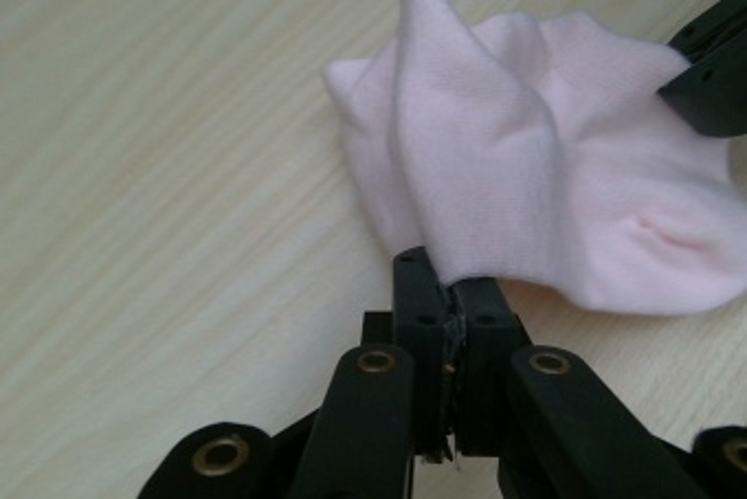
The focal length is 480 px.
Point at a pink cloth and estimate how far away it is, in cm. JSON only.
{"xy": [530, 165], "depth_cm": 9.1}
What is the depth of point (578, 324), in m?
0.130
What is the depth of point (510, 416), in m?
0.076
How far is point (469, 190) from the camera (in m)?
0.092
